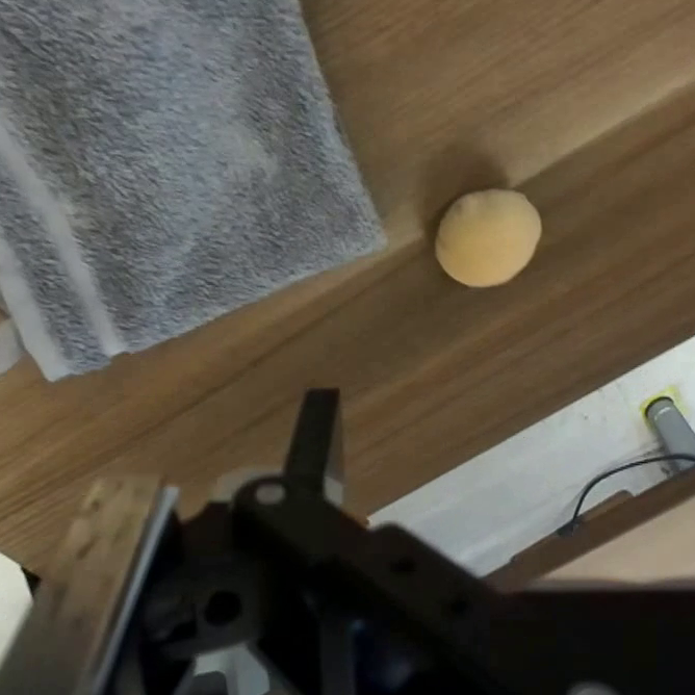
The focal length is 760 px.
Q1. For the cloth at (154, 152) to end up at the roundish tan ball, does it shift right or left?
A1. right

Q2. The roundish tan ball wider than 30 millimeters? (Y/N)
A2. Y

